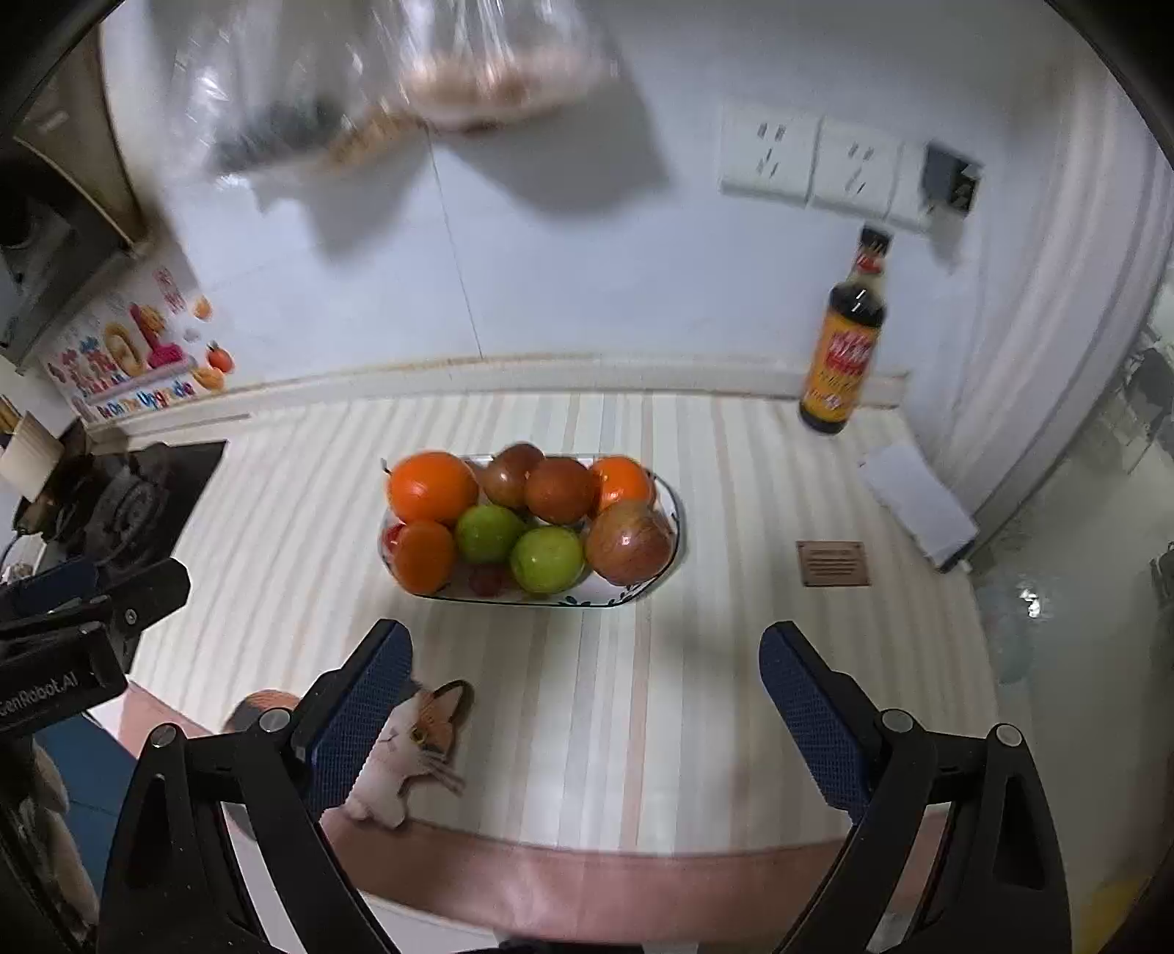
How wide does the big reddish apple measure (cm)? No need to be exact.
Answer: 7
How far is the big reddish apple near (629, 541) from the large round orange near (434, 486) (cm)? No need to be exact.
Answer: 17
I'm wondering how far the pale striped cloth near (646, 698) is from the smaller orange near (424, 556). [cm] No need to be exact.
Answer: 20
How far back from the lens is the large round orange near (434, 486) (cm)? No need to be exact.
Answer: 37
